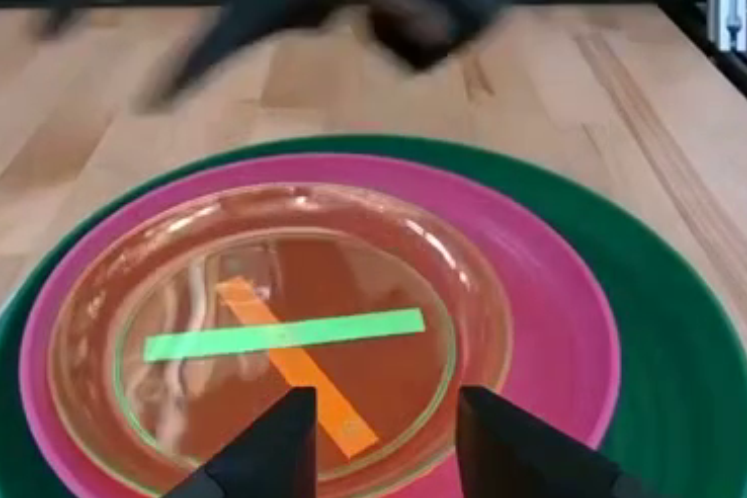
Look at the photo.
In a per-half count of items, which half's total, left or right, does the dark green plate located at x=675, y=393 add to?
right
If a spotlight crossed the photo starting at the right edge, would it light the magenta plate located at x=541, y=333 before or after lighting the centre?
before
